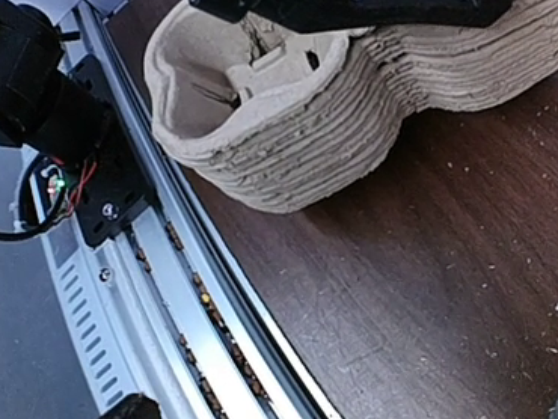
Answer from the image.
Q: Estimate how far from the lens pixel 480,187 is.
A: 25.8 centimeters
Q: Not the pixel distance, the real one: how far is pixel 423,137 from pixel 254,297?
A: 13.6 centimeters
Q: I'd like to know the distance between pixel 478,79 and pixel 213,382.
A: 22.0 centimeters
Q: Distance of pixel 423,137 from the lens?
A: 28.4 centimeters
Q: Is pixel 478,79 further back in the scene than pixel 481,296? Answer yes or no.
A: no
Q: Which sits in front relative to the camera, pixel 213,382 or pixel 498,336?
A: pixel 498,336
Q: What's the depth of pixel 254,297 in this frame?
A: 30.1 centimeters
